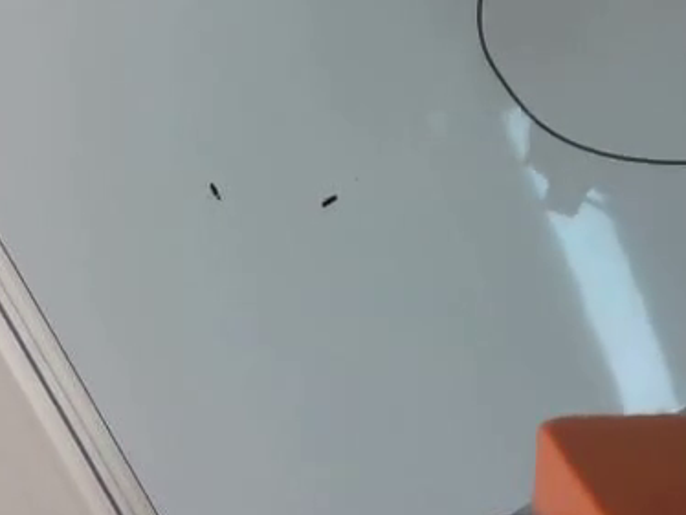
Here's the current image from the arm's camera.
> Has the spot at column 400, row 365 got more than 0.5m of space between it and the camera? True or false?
false
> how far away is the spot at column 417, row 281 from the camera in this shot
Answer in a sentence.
The spot at column 417, row 281 sits about 0.381m away.
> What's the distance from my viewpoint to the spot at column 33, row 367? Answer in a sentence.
I'd estimate 0.367m.
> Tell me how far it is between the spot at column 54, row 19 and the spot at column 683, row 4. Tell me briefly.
Roughly 0.216m.
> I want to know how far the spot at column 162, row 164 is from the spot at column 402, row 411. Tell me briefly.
About 0.115m.
